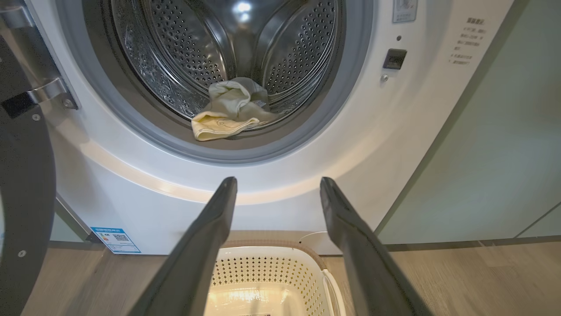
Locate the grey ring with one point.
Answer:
(246, 152)

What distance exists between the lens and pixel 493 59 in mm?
231

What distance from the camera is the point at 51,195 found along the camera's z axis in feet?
0.824

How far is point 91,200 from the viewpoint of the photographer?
365mm

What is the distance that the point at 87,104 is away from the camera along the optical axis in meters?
0.270

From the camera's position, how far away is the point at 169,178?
0.358 meters

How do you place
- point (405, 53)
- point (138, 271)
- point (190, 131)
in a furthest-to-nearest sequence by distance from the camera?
1. point (138, 271)
2. point (190, 131)
3. point (405, 53)

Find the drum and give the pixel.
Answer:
(197, 56)

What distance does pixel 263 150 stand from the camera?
332mm

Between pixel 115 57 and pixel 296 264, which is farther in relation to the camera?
pixel 296 264

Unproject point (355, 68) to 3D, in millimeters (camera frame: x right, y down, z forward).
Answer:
(91, -100, 252)

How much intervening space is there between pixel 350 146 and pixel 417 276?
17.99 inches

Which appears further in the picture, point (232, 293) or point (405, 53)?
point (232, 293)

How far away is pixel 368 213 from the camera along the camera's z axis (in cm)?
41.9

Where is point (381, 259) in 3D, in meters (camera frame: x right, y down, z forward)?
(0.030, 0.030, 0.061)

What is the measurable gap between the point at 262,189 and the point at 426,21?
320 mm

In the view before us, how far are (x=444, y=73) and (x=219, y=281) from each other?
54.5 centimetres

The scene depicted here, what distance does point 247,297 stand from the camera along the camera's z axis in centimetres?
46.9

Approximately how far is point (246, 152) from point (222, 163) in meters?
0.047
